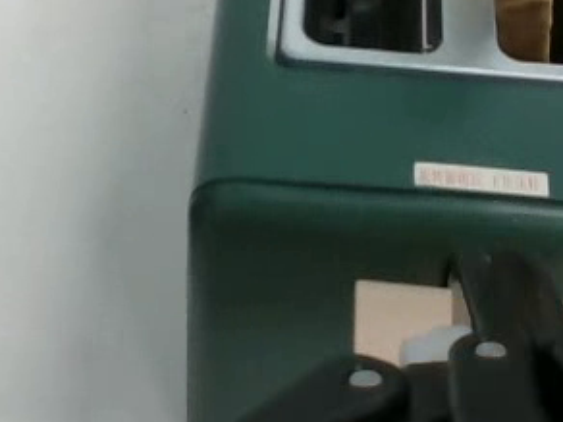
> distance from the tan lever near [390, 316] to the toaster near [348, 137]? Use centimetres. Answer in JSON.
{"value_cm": 3.8}
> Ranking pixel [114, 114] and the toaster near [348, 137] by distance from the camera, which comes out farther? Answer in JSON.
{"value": "pixel [114, 114]"}
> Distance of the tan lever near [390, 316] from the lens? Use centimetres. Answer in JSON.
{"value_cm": 23.4}
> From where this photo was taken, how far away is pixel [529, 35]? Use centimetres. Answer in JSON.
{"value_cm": 26.6}
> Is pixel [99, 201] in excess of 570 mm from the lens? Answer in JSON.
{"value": false}
